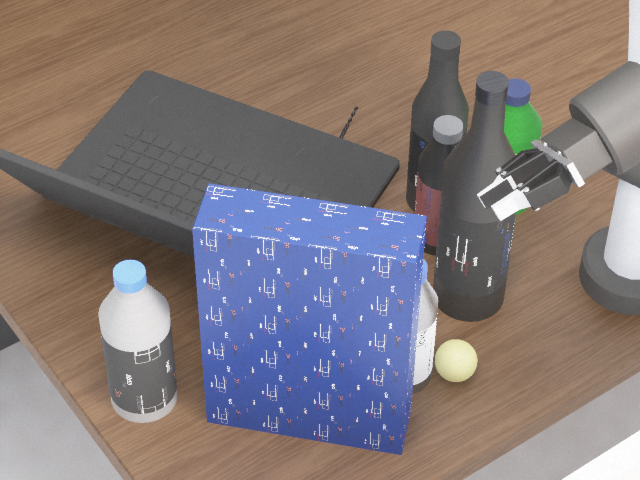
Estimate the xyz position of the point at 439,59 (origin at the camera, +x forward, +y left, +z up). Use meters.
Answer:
(1.627, -0.121, 0.183)

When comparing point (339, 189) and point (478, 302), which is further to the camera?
point (339, 189)

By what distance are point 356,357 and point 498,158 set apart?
0.238 m

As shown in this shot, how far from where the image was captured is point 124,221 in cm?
168.8

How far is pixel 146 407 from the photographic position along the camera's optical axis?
1.565 meters

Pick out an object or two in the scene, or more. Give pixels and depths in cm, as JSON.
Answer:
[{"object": "box", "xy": [308, 316], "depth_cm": 143.2}, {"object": "laptop", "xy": [191, 151], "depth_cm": 182.5}]

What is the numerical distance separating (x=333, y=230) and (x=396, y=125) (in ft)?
1.709

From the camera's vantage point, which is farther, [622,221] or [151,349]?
[622,221]

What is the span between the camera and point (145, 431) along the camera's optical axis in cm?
157.6

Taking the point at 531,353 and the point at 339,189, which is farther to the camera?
the point at 339,189

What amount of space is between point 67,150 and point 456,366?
1.789 feet

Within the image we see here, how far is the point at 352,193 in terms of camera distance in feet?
5.849

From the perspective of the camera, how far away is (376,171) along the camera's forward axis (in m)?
1.807

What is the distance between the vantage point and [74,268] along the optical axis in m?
1.721

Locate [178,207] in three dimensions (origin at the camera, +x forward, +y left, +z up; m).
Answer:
(1.765, 0.156, 0.036)

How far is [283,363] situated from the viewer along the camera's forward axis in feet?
4.886

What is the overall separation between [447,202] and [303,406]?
244mm

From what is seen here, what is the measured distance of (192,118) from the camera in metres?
1.864
